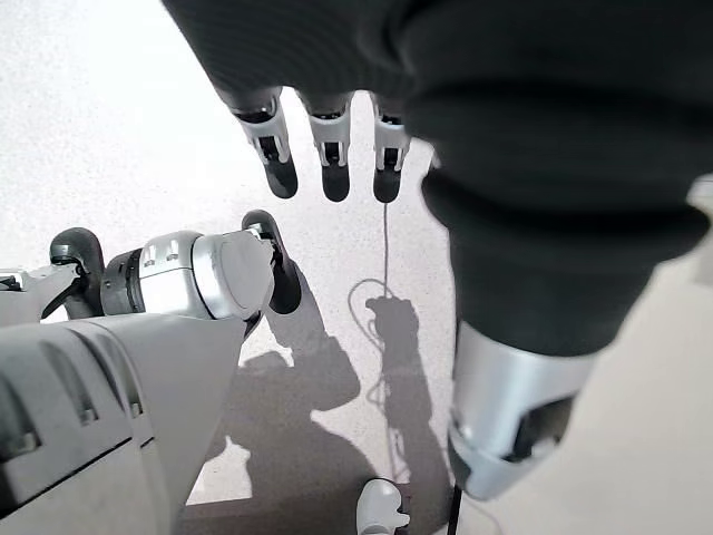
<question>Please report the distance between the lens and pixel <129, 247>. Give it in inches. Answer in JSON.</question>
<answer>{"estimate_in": 23.5}</answer>
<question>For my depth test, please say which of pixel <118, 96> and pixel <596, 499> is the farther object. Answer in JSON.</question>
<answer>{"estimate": "pixel <118, 96>"}</answer>
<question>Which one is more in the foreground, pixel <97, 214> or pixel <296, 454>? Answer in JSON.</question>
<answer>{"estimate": "pixel <97, 214>"}</answer>
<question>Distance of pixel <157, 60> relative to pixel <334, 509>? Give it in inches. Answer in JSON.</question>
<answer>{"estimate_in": 34.7}</answer>
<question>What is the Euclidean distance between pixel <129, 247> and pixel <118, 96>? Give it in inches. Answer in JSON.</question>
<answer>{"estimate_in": 9.5}</answer>
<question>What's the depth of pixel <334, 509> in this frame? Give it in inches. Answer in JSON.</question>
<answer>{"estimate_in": 28.1}</answer>
